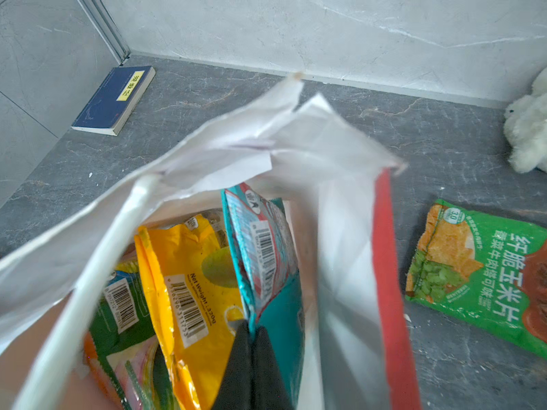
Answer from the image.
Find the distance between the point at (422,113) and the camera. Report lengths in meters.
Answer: 0.400 m
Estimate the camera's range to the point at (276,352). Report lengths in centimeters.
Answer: 9.4 cm
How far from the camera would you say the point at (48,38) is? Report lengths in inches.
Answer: 18.6 in
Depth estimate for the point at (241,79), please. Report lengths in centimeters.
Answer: 48.4 cm
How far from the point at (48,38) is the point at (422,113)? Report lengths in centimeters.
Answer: 77.9 cm
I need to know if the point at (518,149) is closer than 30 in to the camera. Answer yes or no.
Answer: yes
